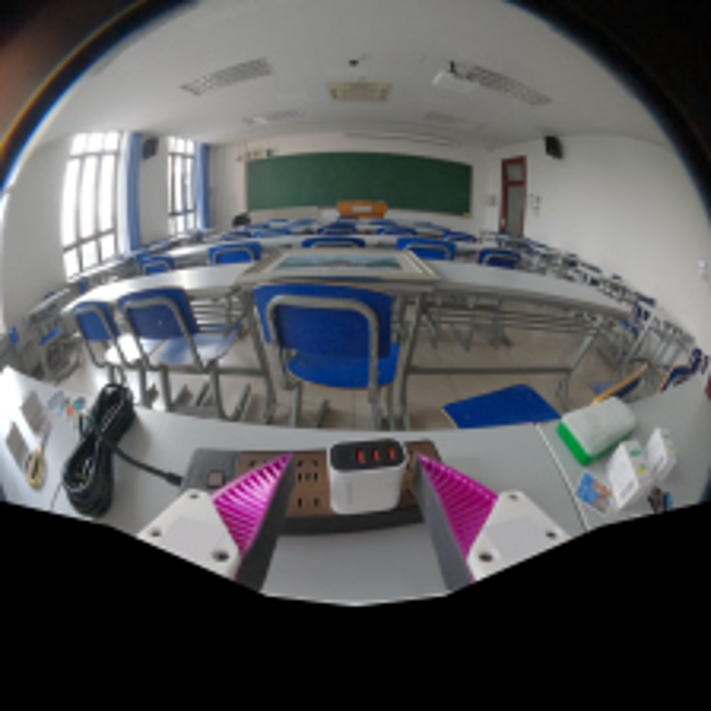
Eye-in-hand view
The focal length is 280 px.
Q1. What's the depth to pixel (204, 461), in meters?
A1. 0.206

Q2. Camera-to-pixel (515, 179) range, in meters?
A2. 4.492

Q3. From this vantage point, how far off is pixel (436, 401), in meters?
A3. 1.567

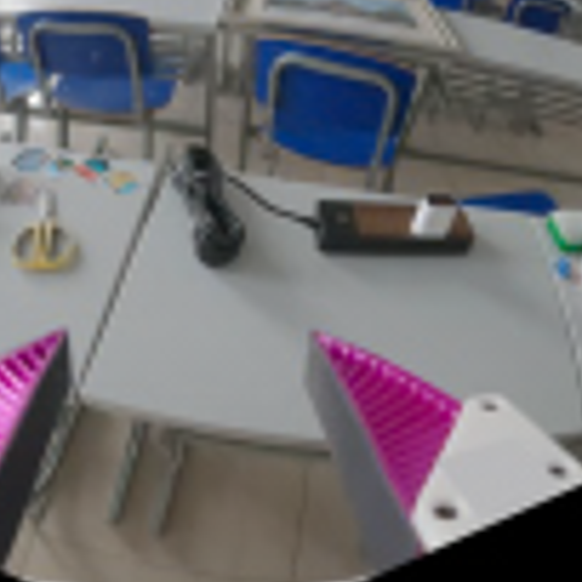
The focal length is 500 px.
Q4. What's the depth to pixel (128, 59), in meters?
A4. 1.125

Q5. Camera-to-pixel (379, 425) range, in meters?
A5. 0.110

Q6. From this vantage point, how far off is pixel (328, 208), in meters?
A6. 0.669

